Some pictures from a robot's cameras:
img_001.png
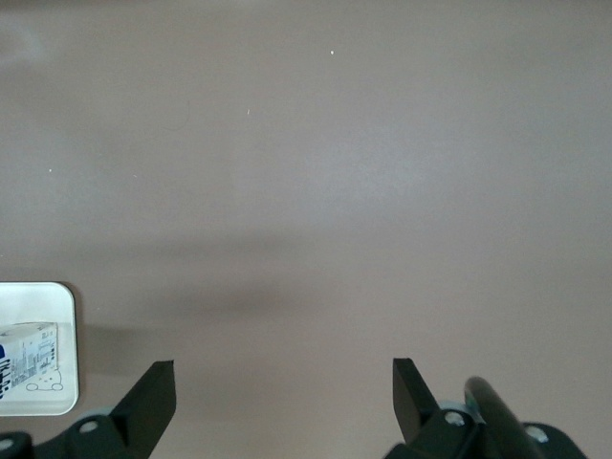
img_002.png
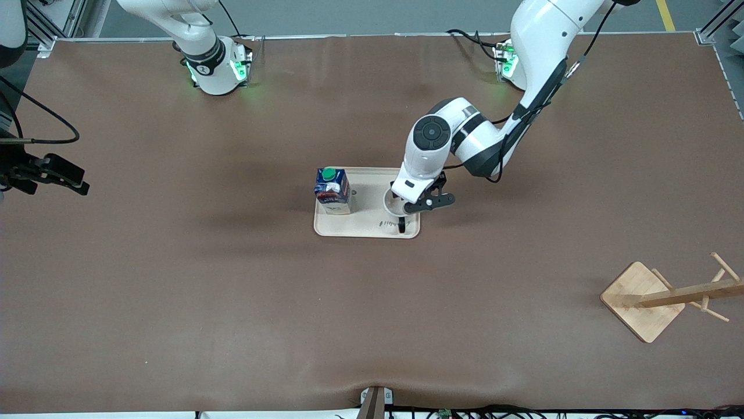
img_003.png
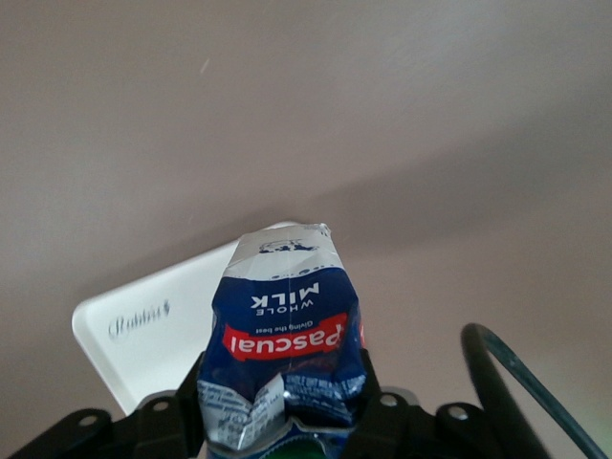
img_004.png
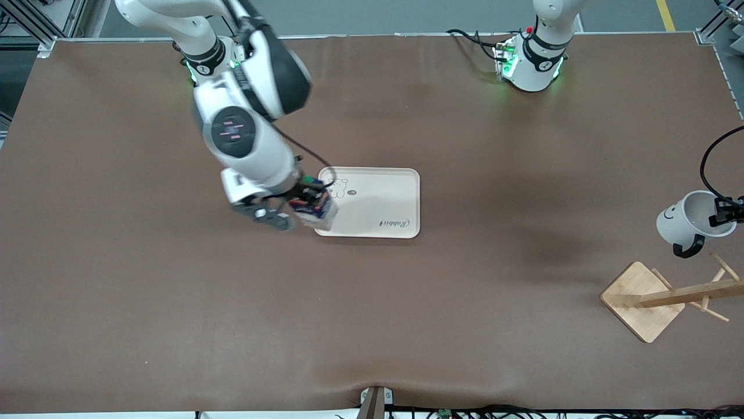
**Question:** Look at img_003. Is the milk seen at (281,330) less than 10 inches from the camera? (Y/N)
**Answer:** Y.

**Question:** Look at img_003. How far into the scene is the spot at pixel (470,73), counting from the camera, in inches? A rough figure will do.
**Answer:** 14 inches.

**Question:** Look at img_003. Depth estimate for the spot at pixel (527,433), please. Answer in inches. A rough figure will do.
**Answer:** 4 inches.

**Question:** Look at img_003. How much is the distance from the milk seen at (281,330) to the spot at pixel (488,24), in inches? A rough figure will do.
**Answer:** 15 inches.

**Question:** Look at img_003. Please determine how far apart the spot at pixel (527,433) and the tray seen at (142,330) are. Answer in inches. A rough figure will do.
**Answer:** 17 inches.

